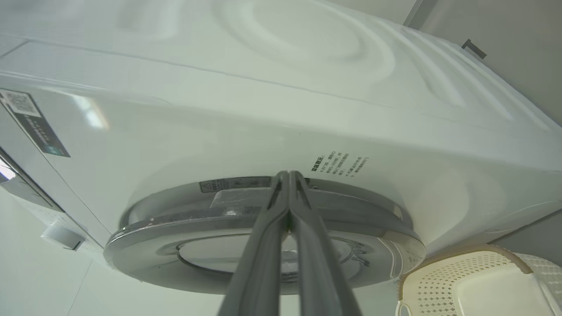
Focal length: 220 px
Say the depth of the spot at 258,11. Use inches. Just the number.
8.9
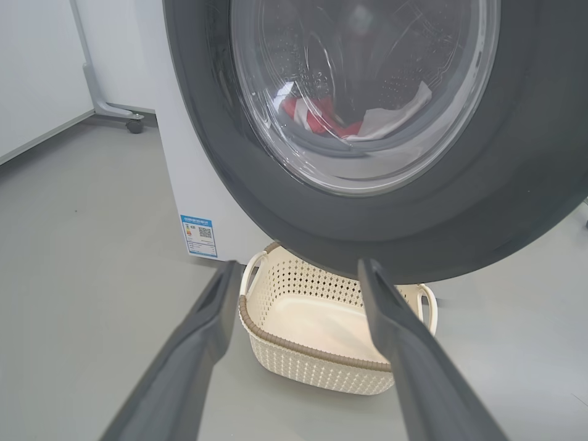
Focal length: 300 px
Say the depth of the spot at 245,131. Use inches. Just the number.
17.4
